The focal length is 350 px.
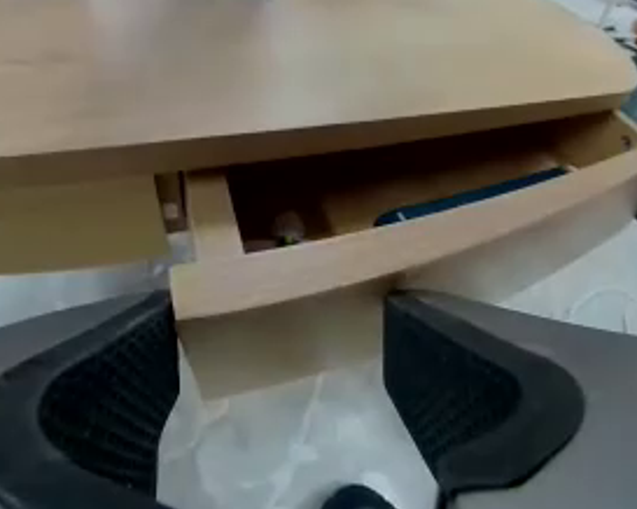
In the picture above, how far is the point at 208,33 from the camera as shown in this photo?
0.475ft

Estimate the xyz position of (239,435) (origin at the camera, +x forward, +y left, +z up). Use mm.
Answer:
(462, 94, -237)

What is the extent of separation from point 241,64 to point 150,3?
0.090 metres

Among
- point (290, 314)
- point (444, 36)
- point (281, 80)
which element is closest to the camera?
point (290, 314)

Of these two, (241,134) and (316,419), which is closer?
(241,134)

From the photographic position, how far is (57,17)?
0.431 feet

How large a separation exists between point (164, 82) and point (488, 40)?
0.700 feet

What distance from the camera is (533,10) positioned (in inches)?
11.13

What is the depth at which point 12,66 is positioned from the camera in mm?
106

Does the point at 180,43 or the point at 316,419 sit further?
the point at 316,419

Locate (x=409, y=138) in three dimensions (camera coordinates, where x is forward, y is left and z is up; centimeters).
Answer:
(14.6, -4.0, 4.8)

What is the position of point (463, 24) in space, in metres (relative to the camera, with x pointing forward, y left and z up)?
(0.212, -0.111, 0.156)

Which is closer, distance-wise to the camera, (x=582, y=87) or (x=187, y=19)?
(x=187, y=19)

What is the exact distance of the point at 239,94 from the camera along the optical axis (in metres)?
0.123

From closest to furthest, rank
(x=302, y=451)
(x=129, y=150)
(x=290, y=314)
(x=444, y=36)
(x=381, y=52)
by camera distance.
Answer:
1. (x=290, y=314)
2. (x=129, y=150)
3. (x=381, y=52)
4. (x=444, y=36)
5. (x=302, y=451)

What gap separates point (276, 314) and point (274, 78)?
102 mm

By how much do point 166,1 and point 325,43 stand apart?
0.104m

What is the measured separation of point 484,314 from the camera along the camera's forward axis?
0.247ft

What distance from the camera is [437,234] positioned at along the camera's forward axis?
0.286 feet

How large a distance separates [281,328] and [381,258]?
0.027 metres

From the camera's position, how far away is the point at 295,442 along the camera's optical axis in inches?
18.66

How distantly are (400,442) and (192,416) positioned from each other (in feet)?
0.896

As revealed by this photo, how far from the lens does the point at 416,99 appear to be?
0.143 meters
